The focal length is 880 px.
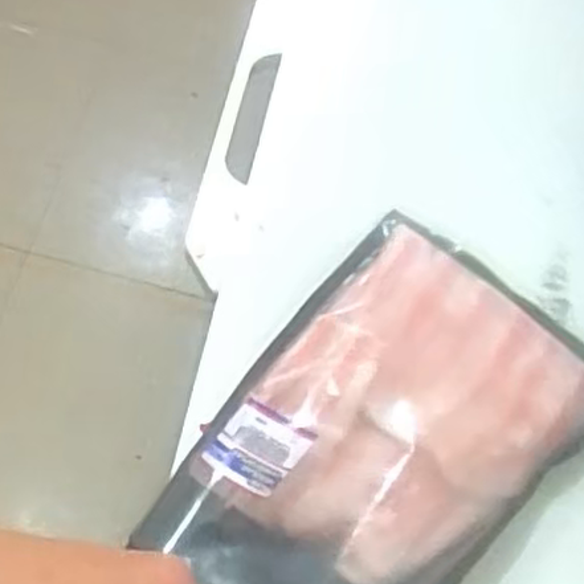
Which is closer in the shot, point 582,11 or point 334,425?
point 334,425

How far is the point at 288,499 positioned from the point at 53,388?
1.262m

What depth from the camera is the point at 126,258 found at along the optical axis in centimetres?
176.6

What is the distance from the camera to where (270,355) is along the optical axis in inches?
21.63

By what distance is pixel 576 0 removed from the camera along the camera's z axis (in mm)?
954

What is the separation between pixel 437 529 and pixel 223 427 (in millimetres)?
134

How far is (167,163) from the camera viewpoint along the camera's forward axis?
1880 mm

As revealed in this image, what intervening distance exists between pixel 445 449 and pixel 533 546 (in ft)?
0.276

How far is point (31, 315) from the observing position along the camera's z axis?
1.728 metres

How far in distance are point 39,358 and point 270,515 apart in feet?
4.215

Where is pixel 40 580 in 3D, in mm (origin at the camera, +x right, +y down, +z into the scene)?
(-86, 99, 298)

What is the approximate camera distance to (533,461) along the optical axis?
0.522 metres

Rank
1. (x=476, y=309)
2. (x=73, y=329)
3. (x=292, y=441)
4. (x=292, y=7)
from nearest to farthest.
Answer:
(x=292, y=441)
(x=476, y=309)
(x=292, y=7)
(x=73, y=329)

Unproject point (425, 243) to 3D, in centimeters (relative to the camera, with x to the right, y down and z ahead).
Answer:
(8.9, -3.3, 61.0)

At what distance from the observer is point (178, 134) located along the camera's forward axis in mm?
1913

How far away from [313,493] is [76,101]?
1.730 metres

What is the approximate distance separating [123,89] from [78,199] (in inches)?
12.87

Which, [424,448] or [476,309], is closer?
[424,448]

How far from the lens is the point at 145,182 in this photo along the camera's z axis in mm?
1854

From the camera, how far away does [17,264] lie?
1737mm

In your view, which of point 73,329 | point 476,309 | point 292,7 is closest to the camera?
point 476,309

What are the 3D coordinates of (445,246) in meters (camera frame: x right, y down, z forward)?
(0.105, -0.031, 0.626)

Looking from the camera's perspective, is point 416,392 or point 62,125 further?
point 62,125
